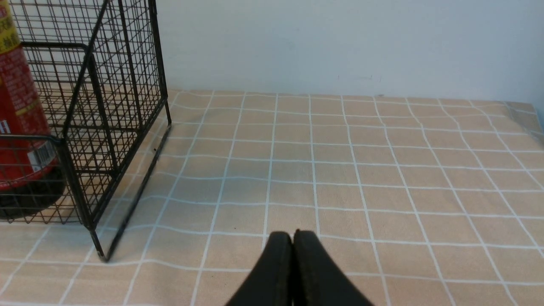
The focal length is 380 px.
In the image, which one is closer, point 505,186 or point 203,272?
point 203,272

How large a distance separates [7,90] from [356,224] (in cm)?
30.5

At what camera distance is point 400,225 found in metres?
0.370

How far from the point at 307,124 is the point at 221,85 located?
0.559ft

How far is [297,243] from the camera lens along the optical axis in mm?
105

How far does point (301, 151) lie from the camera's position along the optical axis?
0.471 metres

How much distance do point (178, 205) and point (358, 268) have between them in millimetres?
184

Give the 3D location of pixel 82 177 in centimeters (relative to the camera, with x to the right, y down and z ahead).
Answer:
(-20.6, 1.8, 40.2)

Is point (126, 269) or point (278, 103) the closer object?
point (126, 269)

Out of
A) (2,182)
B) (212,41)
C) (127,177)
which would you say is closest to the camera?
(2,182)

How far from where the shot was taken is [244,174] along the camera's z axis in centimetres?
43.0

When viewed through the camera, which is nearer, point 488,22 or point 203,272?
point 203,272

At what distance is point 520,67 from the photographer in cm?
56.2

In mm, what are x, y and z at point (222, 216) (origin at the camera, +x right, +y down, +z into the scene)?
(-56, 55, 374)

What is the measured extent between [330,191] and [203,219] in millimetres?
134

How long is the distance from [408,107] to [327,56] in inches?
5.56

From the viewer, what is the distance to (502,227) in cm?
37.1

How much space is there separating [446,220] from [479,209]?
0.139ft

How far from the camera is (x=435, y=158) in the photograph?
1.526 ft

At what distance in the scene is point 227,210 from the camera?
38.1 centimetres

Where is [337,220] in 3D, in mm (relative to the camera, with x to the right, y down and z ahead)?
(55, 59, 374)

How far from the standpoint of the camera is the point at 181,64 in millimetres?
593

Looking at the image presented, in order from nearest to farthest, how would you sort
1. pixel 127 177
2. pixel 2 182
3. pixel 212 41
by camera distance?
pixel 2 182 < pixel 127 177 < pixel 212 41
